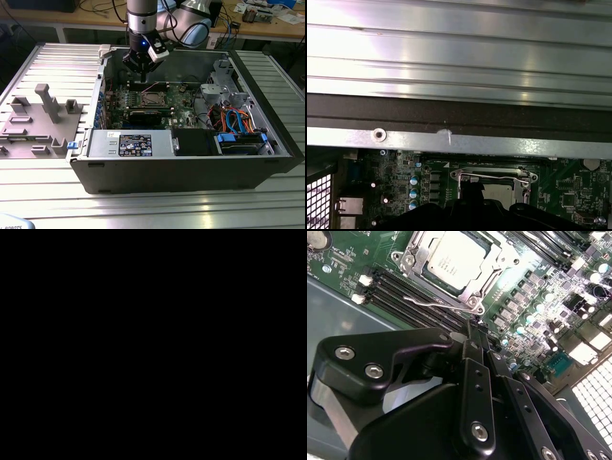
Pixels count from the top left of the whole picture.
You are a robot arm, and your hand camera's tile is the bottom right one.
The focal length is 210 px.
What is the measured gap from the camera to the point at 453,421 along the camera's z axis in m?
0.071

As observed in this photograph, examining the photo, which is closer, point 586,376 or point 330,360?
point 330,360

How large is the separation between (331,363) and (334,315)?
17.2cm

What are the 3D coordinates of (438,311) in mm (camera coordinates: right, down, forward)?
(-21, -34, 210)

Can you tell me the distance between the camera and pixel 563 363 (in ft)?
0.736

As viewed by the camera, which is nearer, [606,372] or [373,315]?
[606,372]

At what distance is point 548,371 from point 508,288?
111 mm

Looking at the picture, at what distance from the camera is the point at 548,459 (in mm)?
64

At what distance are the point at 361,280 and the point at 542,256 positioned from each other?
0.163 meters

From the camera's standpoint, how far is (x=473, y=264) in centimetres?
18.0

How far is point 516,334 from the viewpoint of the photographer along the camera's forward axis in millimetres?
222

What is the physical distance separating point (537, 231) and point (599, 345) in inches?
4.64

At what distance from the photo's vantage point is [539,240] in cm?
17.4

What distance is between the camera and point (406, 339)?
0.316 feet

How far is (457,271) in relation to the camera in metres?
0.184

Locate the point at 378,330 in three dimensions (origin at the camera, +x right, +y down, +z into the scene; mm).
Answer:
(-84, -16, 211)

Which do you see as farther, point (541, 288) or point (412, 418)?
point (541, 288)
